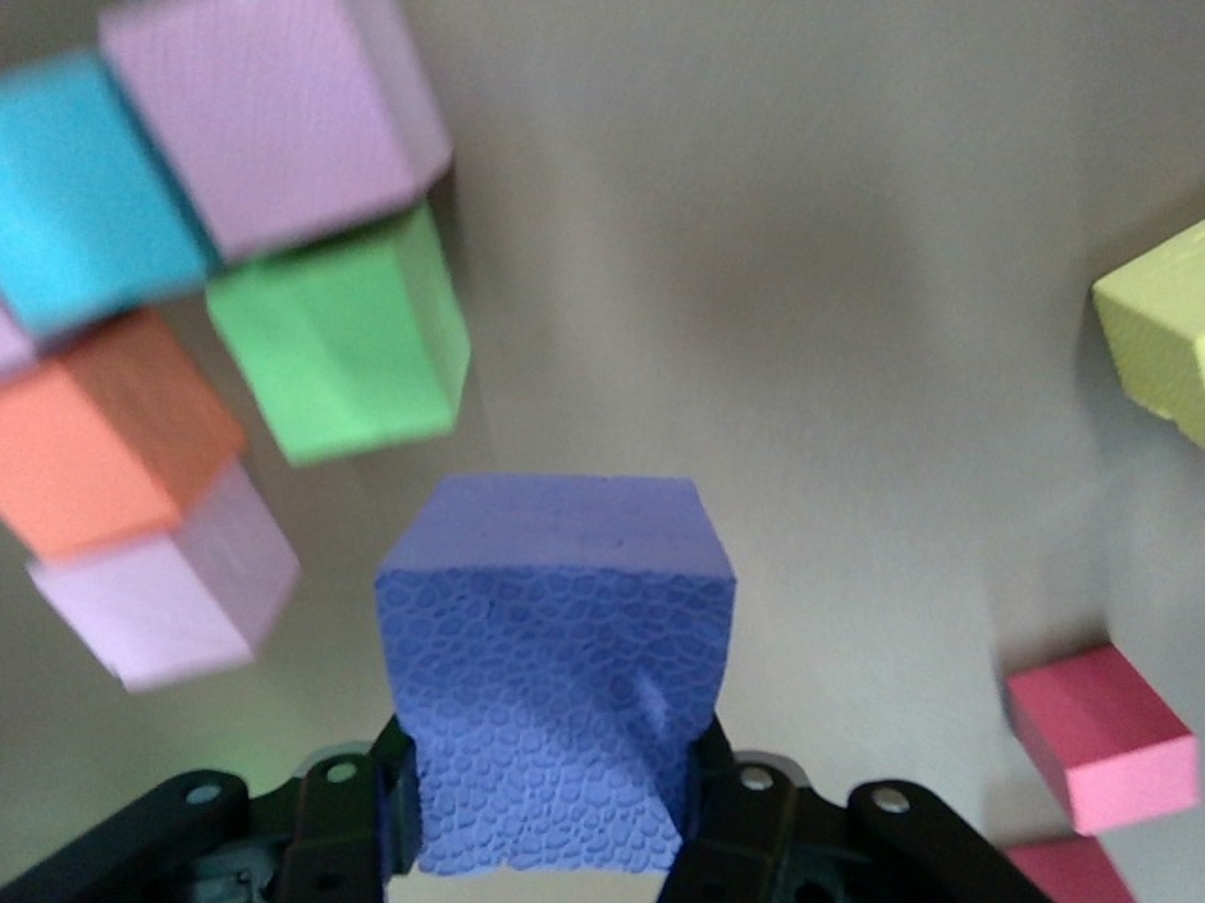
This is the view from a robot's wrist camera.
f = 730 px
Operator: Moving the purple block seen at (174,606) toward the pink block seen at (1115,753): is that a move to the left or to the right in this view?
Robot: right
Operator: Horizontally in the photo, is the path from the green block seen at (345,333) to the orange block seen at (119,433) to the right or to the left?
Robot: left
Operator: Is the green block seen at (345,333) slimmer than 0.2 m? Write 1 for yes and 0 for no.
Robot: 1
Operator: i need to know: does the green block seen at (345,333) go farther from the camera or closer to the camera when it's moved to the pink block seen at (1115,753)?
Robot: farther
